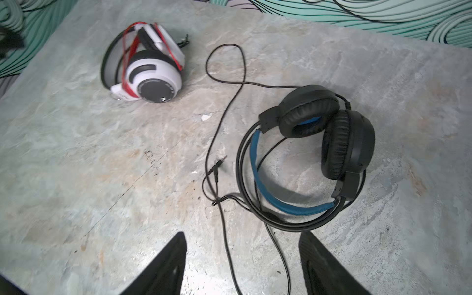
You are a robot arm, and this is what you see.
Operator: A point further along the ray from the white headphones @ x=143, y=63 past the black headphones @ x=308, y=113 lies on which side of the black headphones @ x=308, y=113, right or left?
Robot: Right
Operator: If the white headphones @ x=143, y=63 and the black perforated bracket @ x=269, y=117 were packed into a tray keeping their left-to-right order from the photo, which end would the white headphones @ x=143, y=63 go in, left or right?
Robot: Left
